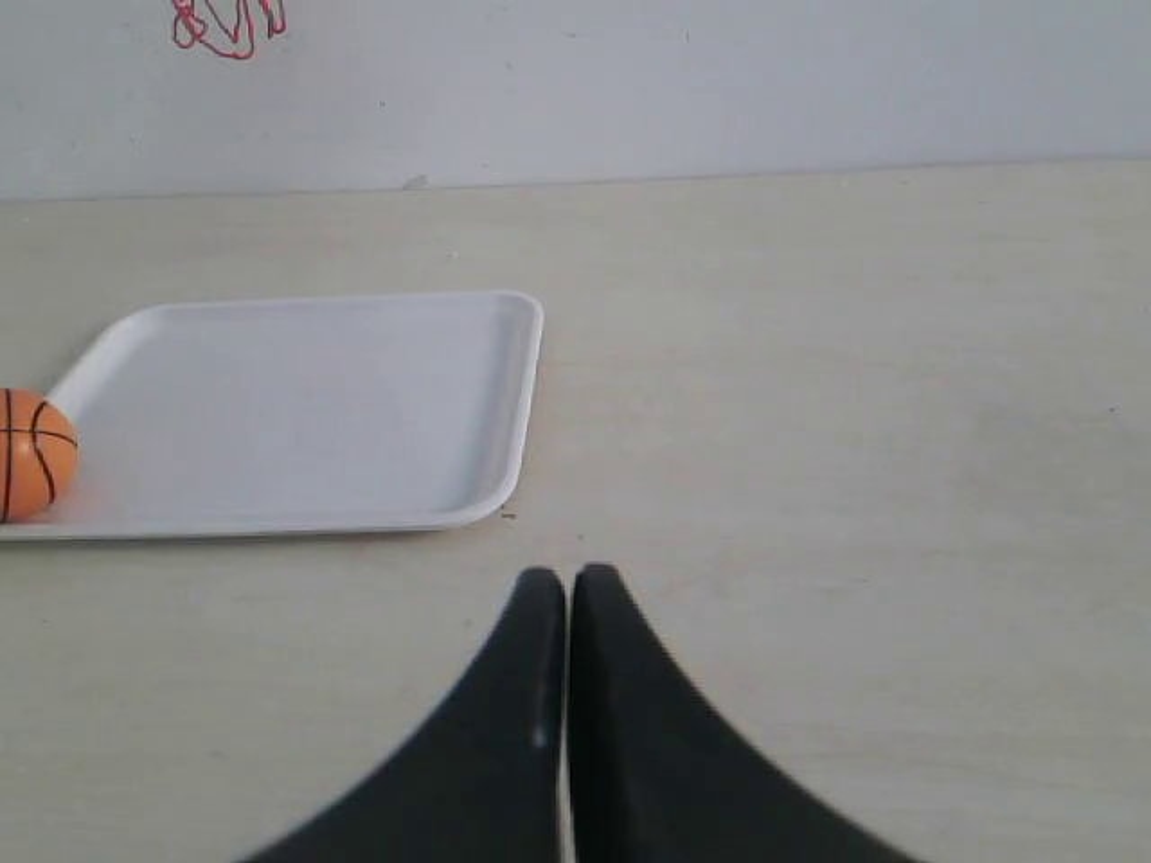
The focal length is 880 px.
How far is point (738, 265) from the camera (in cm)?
54.2
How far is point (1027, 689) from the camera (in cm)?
29.4
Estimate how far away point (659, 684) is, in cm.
8.6
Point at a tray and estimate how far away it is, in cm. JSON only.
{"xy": [304, 414], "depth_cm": 45.9}
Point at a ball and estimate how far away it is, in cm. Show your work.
Position in the image: (31, 452)
Opposite edges: (39, 394), (39, 515)
Apparent span = 515 − 394 = 121 px
True span ≈ 5.4 cm
Depth = focal length × true span / apparent span = 880 × 5.4 / 121 = 39.3 cm
